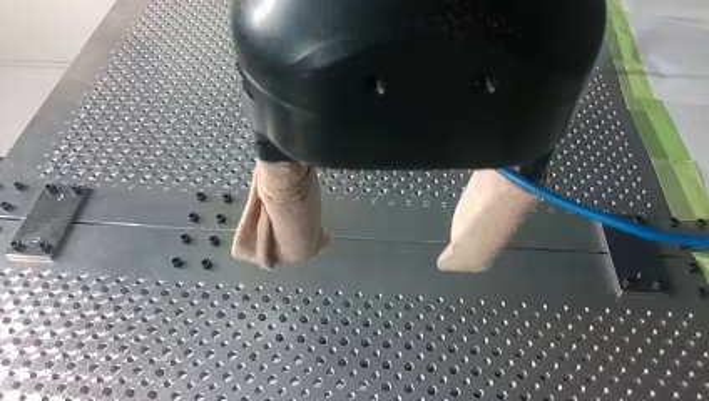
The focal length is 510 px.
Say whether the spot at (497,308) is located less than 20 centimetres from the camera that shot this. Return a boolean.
false
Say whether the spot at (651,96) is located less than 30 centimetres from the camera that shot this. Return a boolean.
false
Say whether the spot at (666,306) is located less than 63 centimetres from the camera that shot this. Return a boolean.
true
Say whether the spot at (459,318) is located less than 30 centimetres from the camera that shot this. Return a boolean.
false
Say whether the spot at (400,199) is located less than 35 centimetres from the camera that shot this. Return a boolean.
false
